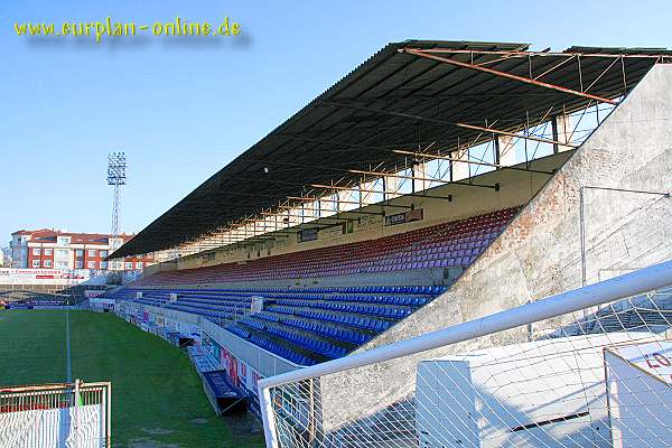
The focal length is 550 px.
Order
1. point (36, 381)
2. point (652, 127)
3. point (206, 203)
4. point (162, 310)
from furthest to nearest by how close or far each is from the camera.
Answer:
1. point (162, 310)
2. point (206, 203)
3. point (36, 381)
4. point (652, 127)

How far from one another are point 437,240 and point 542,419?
38.6 feet

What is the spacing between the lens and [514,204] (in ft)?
53.5

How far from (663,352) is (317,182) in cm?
1652

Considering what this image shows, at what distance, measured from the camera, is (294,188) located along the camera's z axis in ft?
70.3

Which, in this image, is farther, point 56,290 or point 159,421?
point 56,290

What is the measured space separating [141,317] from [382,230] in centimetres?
1694

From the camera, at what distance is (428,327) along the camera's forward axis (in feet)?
26.1

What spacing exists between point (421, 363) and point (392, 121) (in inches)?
331

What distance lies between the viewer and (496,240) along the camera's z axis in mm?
8203

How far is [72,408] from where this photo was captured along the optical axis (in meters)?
6.59

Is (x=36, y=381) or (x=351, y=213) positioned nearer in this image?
(x=36, y=381)

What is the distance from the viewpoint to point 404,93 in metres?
11.2

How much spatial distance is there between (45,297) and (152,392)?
5034cm

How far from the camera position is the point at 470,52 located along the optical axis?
945 cm

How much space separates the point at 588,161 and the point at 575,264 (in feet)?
5.61

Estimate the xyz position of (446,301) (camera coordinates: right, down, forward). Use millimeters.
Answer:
(1601, 1129, 8008)

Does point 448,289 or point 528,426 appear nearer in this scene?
point 528,426

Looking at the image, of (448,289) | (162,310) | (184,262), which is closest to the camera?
(448,289)

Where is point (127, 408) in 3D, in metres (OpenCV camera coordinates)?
(-4.29, 3.78, 11.34)

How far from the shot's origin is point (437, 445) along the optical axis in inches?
217

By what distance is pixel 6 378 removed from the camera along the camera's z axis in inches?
572

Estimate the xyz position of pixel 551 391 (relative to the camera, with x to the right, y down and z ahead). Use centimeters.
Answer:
(212, 165, 543)
